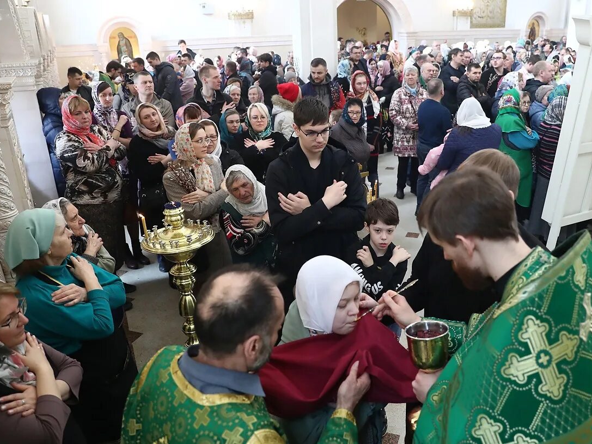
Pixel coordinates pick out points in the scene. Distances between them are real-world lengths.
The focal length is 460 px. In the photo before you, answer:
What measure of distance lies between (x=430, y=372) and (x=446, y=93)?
659 cm

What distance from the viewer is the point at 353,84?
5.94 m

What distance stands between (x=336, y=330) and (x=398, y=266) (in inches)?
41.1

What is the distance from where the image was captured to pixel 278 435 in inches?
43.9

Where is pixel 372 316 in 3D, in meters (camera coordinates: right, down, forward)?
(0.28, 0.35, 1.73)

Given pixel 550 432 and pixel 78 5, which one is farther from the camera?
pixel 78 5

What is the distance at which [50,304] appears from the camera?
1985 mm

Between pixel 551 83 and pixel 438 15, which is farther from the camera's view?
pixel 438 15

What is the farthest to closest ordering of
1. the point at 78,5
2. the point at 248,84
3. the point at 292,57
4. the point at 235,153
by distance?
the point at 78,5 → the point at 292,57 → the point at 248,84 → the point at 235,153

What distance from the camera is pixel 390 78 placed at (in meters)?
8.17

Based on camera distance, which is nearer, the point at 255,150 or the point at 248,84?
the point at 255,150

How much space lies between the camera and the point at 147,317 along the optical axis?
12.5ft

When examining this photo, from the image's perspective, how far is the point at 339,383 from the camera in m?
1.52

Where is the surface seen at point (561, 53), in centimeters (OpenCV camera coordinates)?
(609, -386, 1056)

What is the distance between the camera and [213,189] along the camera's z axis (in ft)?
11.7

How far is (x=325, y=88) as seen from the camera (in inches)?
248

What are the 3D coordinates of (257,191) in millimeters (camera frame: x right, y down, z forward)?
(-264, -209, 3180)

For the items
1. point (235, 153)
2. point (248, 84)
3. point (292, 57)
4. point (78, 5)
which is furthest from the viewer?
point (78, 5)

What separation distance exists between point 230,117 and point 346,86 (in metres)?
3.04

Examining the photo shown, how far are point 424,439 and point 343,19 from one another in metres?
29.2

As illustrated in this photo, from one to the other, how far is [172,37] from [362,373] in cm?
1970

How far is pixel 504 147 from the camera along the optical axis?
4.52 meters

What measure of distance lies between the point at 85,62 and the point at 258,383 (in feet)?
65.7
